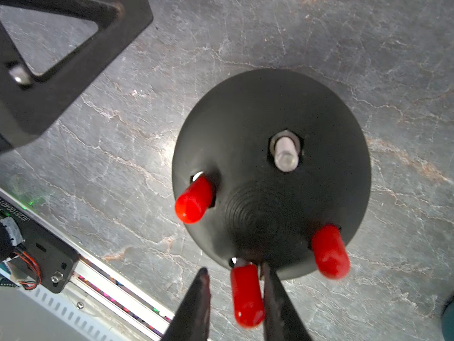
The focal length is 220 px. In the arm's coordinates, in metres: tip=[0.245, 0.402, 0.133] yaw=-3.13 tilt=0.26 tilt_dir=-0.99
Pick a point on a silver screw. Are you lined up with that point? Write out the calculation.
Silver screw: pixel (19, 72)
Spot straight below the gripper: (235, 282)
Gap right in the image ≈ -0.077 m
Gap up in the image ≈ 0.081 m
Image right, in the arm's axes = (cos(yaw), sin(yaw)) = (cos(-3.13), sin(-3.13)) = (-1.000, -0.012)
Image up, in the arm's axes = (-sin(yaw), cos(yaw)) = (0.012, -1.000)
Move = gap right × image right + gap up × image up = -0.077 × (-1.000, -0.012) + 0.081 × (0.012, -1.000) = (0.078, -0.080) m
New position = tip + move = (0.245, 0.402) + (0.078, -0.080) = (0.323, 0.322) m
Length of the move = √(0.078² + (-0.080)²) = 0.112 m
Lined up (within 0.02 m)? 0.112 ≥ 0.02, so no
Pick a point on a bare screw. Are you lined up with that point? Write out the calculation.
Bare screw: pixel (58, 276)
Spot straight below the gripper: (235, 282)
Gap right in the image ≈ -0.241 m
Gap up in the image ≈ -0.129 m (measured parallel to the ground, though from here the point appears above the landing spot)
Image right, in the arm's axes = (cos(yaw), sin(yaw)) = (cos(-3.13), sin(-3.13)) = (-1.000, -0.012)
Image up, in the arm's axes = (-sin(yaw), cos(yaw)) = (0.012, -1.000)
Move = gap right × image right + gap up × image up = -0.241 × (-1.000, -0.012) + (-0.129) × (0.012, -1.000) = (0.239, 0.132) m
New position = tip + move = (0.245, 0.402) + (0.239, 0.132) = (0.484, 0.534) m
Length of the move = √(0.239² + 0.132²) = 0.273 m
Lined up (within 0.02 m)? 0.273 ≥ 0.02, so no
